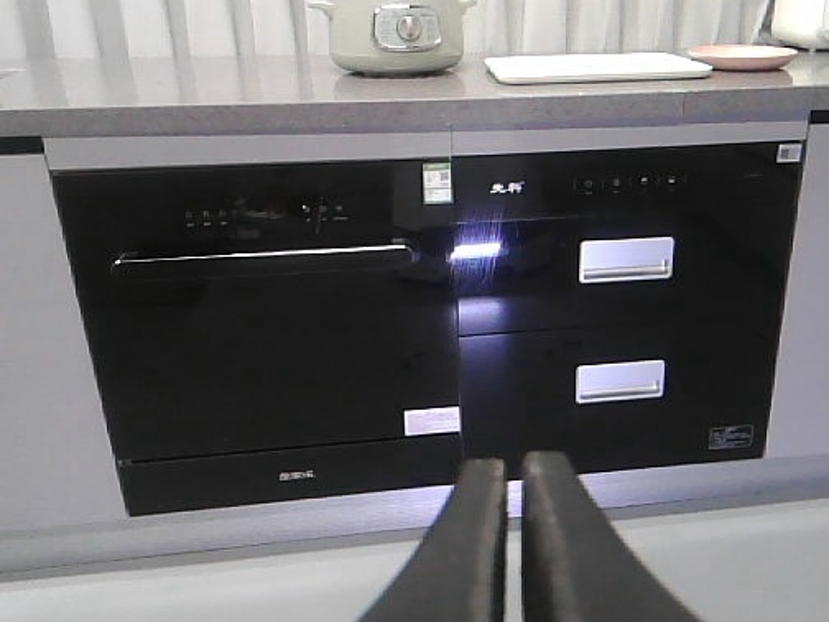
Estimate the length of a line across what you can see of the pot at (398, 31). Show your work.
Actual size ≈ 23.1 cm
Opposite edges: (329, 31), (461, 31)
Size in the image = 461 - 329 = 132 px
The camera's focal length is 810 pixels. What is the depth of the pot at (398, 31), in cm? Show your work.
Distance = focal length · actual size / size in the image = 810 · 23.1 / 132 = 141.8 cm
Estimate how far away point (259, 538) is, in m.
1.504
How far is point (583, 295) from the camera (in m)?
1.401
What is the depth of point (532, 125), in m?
1.267
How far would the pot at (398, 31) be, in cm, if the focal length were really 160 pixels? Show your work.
Distance = focal length · actual size / size in the image = 160 · 23.1 / 132 = 28.0 cm
